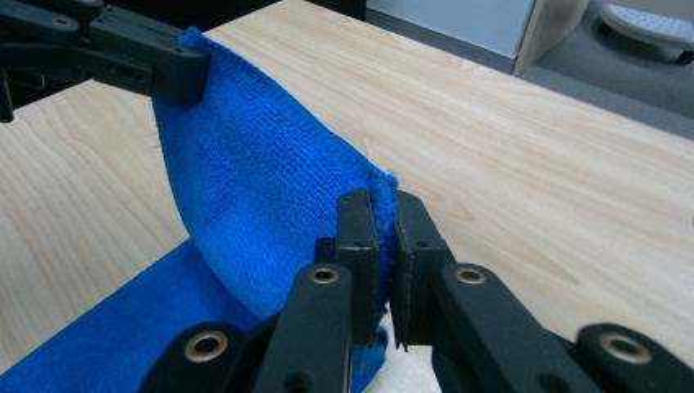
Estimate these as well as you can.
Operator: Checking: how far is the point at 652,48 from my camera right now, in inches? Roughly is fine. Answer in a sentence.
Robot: Seen from the camera, the point at 652,48 lies at a depth of 58 inches.
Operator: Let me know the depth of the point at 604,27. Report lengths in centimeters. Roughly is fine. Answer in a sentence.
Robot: The point at 604,27 appears at a camera distance of 160 centimeters.
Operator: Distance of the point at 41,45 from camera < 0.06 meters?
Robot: Nope
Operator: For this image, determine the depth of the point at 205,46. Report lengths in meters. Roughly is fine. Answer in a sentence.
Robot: The camera is separated from the point at 205,46 by 0.14 meters.
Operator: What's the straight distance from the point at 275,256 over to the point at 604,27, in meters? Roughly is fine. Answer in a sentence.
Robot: The straight-line distance between the point at 275,256 and the point at 604,27 is 2.05 meters.
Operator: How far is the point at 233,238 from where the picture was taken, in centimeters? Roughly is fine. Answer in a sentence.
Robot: The point at 233,238 sits 15 centimeters from the camera.
